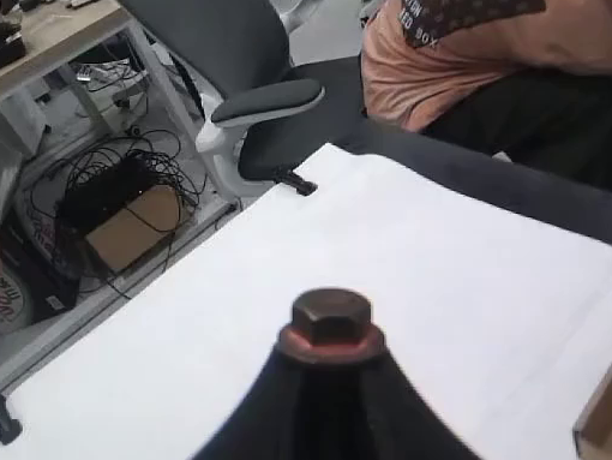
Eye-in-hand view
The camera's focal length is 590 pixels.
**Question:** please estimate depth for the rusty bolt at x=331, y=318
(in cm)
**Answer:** Around 10.7 centimeters.

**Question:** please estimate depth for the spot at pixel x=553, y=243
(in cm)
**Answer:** Around 51.7 centimeters.

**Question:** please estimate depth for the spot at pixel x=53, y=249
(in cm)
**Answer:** Around 196.3 centimeters.

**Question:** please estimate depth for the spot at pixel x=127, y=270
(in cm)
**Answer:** Around 197.3 centimeters.

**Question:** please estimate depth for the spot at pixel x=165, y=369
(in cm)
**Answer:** Around 57.9 centimeters.

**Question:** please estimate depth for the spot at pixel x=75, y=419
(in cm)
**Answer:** Around 57.5 centimeters.

